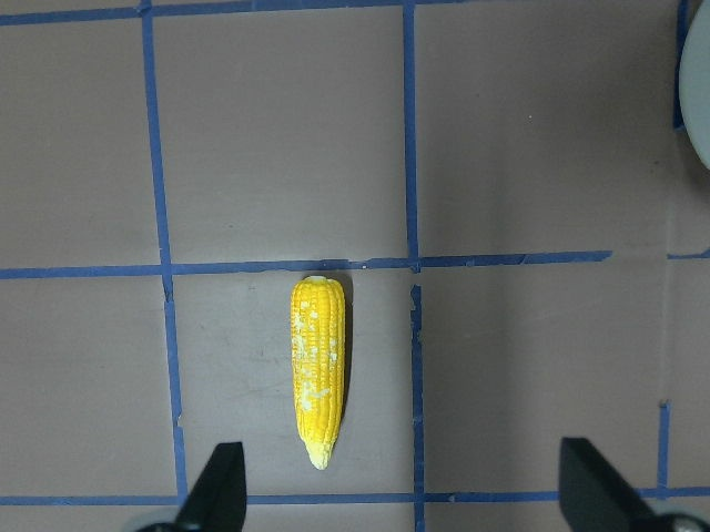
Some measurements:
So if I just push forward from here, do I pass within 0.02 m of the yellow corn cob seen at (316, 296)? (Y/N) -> N
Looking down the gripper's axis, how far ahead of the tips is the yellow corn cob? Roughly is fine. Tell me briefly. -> The yellow corn cob: 0.29 m.
